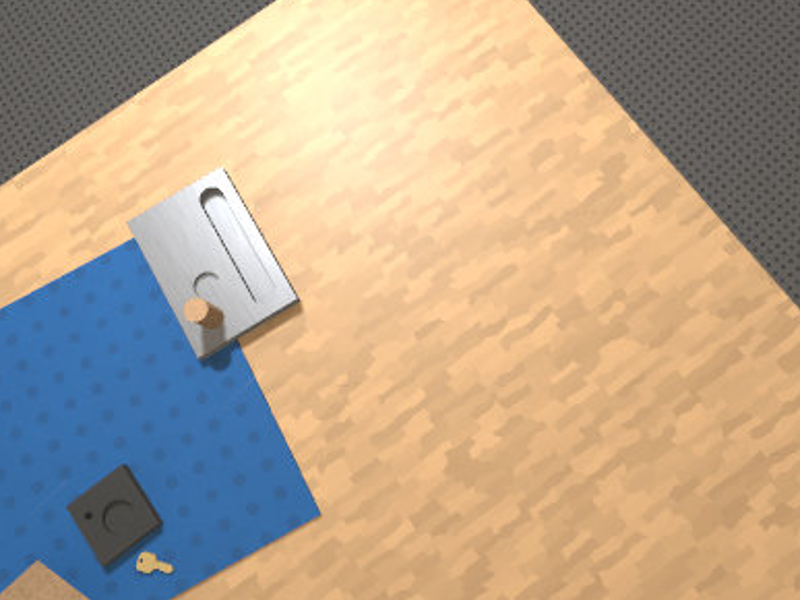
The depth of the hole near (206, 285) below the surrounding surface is 5mm.
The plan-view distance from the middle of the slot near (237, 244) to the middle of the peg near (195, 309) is 84mm.
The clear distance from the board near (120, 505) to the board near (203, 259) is 131mm.
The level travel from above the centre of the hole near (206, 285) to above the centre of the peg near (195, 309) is 37mm.
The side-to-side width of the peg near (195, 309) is 25mm.
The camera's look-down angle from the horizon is 75 degrees.
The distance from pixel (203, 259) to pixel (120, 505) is 268mm.
